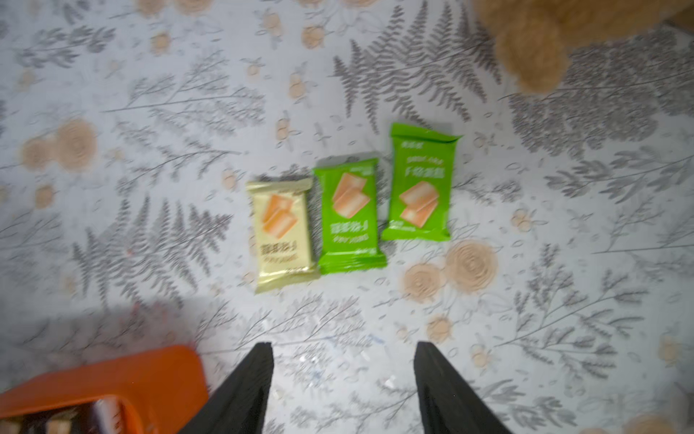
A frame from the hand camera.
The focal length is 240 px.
> How far to the left or right of where the gripper is pointing is the pale yellow packet at pixel (x=282, y=233), in cm?
Roughly 5.1 centimeters left.
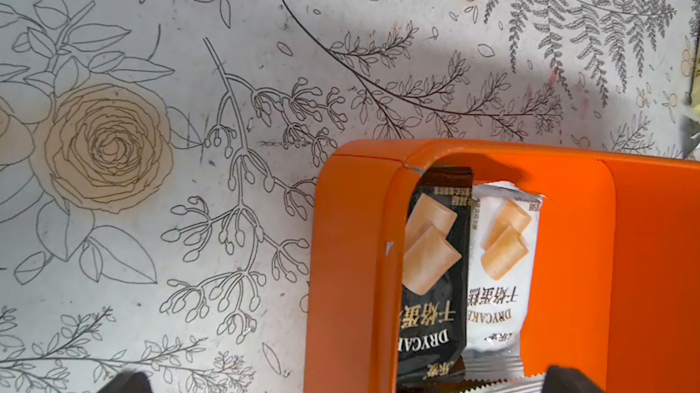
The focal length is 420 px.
> How far to the left or right of where the gripper is pointing is the cookies at pixel (x=501, y=264), in cm?
Roughly 7.3 centimeters right.
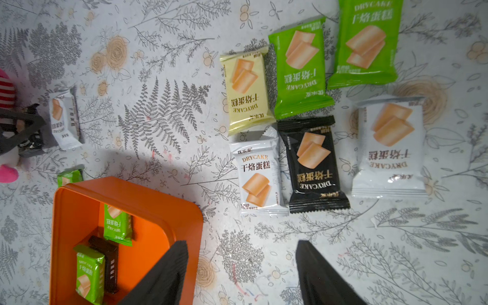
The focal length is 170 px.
> How far to the left or right of where the gripper is pointing is the pale yellow packet at pixel (x=246, y=89), in cm?
Roughly 0.4 centimeters right.
